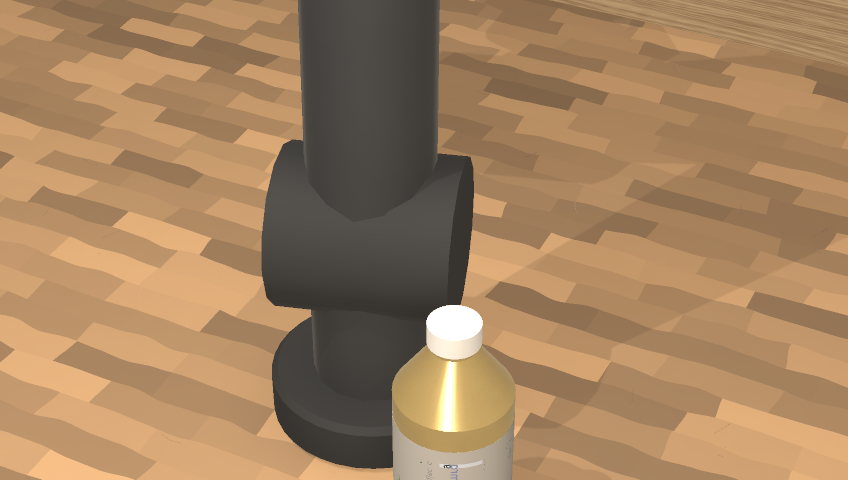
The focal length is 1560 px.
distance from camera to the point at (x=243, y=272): 112 cm
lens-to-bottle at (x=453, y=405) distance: 83 cm
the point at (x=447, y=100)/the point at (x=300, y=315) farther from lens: the point at (x=447, y=100)
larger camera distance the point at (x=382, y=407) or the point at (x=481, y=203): the point at (x=481, y=203)
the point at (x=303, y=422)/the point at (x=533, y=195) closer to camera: the point at (x=303, y=422)
